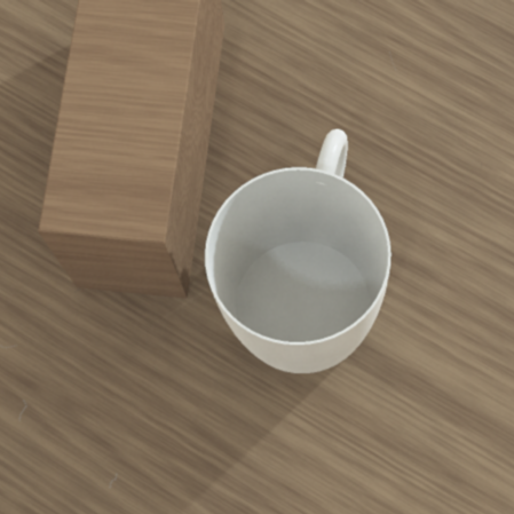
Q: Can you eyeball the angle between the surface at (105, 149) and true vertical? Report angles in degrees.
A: 90
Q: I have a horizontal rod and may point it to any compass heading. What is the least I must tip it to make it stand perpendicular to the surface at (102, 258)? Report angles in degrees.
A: 0
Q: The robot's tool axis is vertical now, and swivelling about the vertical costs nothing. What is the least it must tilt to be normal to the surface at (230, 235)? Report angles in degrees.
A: 87
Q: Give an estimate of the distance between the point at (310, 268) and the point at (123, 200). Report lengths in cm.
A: 13
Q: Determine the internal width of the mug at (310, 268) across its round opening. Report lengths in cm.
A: 9
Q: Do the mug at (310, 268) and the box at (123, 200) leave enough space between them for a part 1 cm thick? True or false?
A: true
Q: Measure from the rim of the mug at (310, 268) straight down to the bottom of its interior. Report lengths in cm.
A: 9
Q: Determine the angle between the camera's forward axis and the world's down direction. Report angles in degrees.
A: 18
